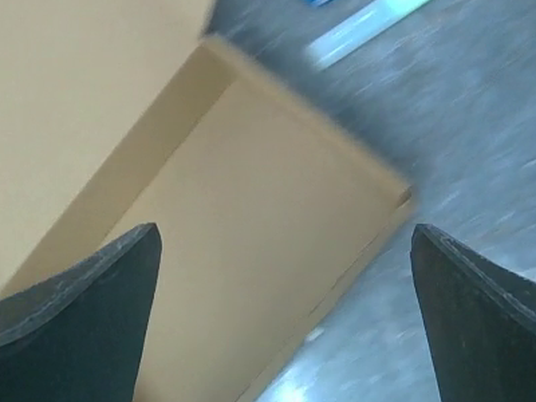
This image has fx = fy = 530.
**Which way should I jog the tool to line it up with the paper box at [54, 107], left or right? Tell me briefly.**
Left, judging by the image.

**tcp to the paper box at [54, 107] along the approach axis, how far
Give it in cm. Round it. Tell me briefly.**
20 cm forward.

